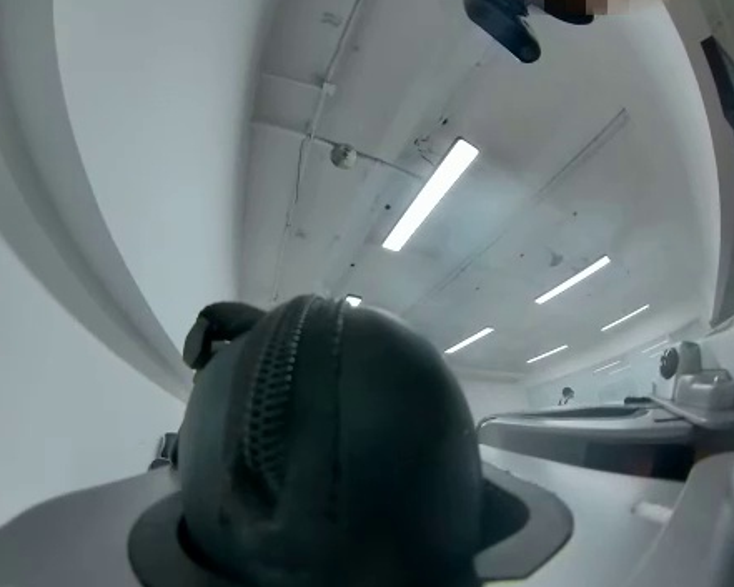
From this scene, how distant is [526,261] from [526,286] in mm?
691

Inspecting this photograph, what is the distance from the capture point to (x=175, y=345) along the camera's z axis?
1.019 m

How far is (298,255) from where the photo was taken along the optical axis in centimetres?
311.8

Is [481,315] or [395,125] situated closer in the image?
[395,125]

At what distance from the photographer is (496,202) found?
2.527 meters

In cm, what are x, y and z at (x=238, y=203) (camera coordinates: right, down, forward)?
(-107.5, -78.7, 197.2)

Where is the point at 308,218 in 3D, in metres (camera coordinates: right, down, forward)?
(-0.621, -0.818, 2.662)

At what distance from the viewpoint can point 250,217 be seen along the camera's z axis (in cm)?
229.2

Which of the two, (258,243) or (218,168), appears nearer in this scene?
(218,168)

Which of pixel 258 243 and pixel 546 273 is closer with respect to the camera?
pixel 258 243

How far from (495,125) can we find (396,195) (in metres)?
1.106

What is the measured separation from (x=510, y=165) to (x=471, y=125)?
588 mm

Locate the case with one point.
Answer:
(333, 473)

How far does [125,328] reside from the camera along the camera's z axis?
2.437 feet

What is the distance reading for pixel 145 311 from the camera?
741mm

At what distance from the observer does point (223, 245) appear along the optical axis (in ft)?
5.866

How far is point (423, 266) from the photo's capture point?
3444mm

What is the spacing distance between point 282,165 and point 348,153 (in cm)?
59.3
